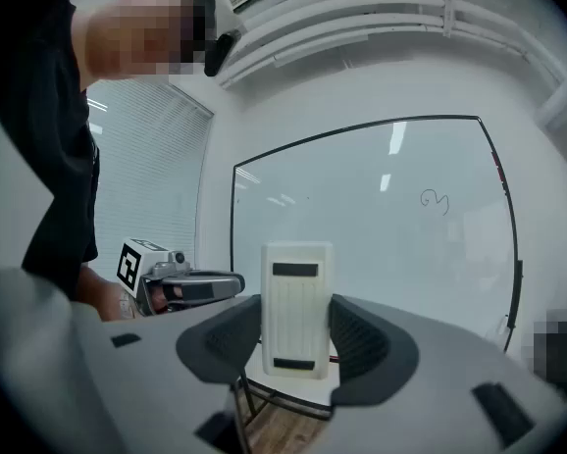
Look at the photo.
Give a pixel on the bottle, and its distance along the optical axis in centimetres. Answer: I can't tell, because I don't see any bottle.
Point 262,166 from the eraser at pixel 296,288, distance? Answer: about 71.4 centimetres
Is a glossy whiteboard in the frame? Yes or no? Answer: yes
